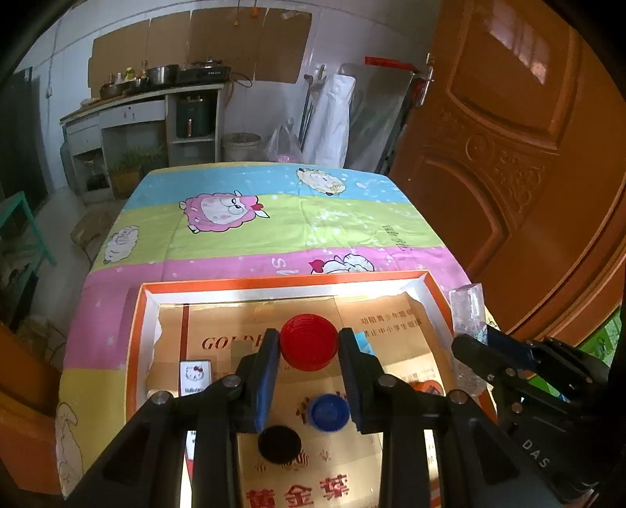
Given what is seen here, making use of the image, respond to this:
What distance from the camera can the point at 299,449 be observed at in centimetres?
13.3

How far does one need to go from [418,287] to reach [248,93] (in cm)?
182.8

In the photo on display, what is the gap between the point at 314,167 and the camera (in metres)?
0.468

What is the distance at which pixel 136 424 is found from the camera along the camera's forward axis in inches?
1.99

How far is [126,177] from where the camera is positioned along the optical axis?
3.902ft

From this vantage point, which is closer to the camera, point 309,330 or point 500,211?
point 309,330

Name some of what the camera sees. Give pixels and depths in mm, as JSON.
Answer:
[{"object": "red cap", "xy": [308, 347], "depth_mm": 116}, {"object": "white box", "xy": [195, 377], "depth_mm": 150}, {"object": "tray", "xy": [135, 332], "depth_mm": 150}, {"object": "blue cap", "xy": [328, 411], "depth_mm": 155}, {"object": "desk", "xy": [274, 223], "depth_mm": 315}, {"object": "black cap", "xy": [279, 444], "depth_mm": 132}]

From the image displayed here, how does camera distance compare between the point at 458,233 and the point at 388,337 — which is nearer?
the point at 388,337

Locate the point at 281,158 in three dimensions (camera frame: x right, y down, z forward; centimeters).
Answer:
(-14.3, -57.8, 110.5)

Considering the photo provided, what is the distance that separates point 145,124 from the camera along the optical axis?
1.154 m

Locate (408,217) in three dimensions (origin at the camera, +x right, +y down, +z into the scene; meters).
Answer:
(0.181, -0.103, 0.409)

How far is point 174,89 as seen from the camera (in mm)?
876

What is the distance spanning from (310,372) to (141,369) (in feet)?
0.465

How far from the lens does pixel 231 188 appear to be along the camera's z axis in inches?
14.20

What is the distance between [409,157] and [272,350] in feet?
3.282

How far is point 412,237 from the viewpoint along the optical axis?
362mm

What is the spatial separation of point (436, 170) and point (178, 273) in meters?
0.828

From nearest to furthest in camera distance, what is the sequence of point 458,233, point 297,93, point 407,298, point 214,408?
point 214,408, point 407,298, point 458,233, point 297,93
